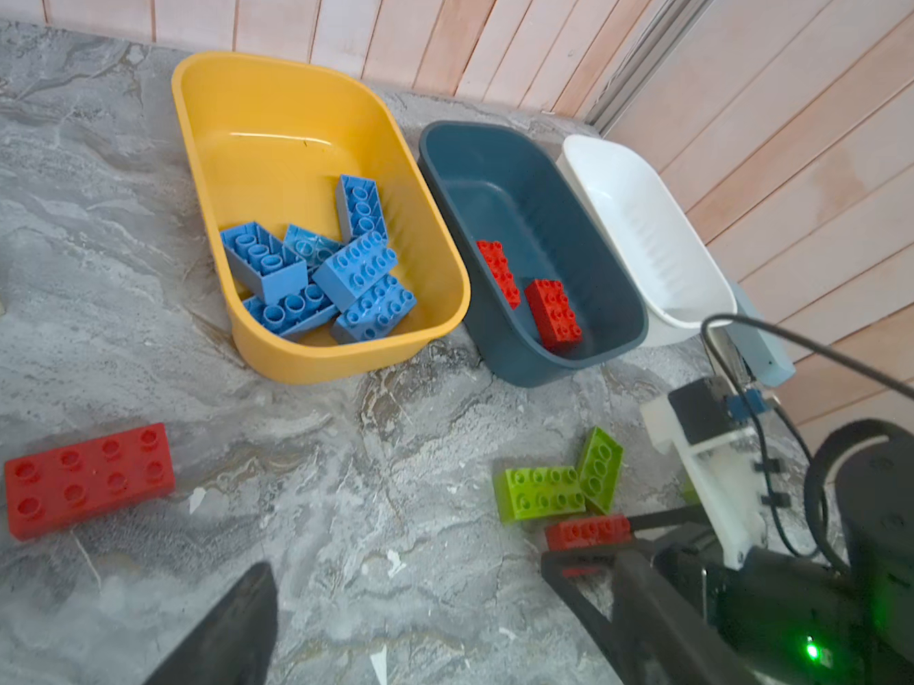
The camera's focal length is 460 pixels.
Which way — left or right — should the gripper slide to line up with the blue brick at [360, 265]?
left
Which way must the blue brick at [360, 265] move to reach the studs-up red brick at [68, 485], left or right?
left
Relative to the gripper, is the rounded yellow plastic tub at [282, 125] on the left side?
yes
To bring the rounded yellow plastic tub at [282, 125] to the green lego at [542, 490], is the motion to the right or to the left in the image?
right
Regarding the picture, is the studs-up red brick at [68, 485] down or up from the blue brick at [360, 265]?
down
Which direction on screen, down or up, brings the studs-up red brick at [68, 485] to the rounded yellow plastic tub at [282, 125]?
up
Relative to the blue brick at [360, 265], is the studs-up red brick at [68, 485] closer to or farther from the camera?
closer
